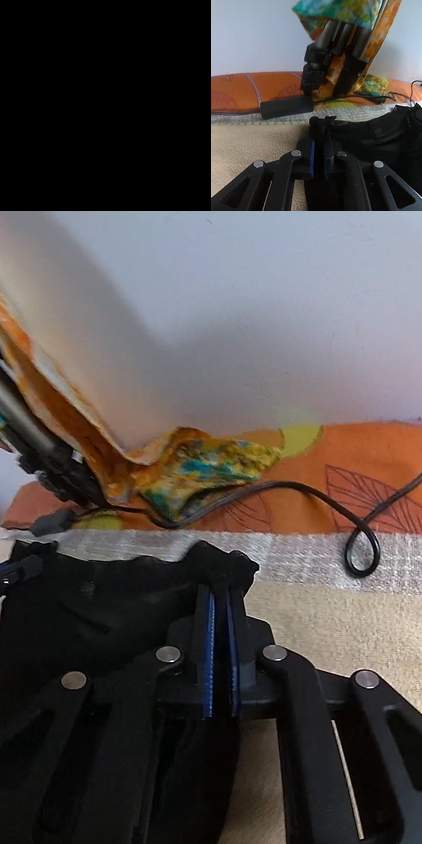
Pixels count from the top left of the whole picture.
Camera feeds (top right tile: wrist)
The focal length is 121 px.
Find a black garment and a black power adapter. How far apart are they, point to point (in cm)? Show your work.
Black garment: at (383, 139), depth ≈ 14.6 cm
Black power adapter: at (287, 107), depth ≈ 15.2 cm
Difference across the image ≈ 14.2 cm
Depth difference = 15.2 - 14.6 = 0.6 cm
Distance = √(difference across the image² + depth difference²) = √(14.2² + 0.6²) = 14.2 cm
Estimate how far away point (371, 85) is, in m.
0.222
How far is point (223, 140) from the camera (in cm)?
10.1
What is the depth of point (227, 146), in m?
0.097
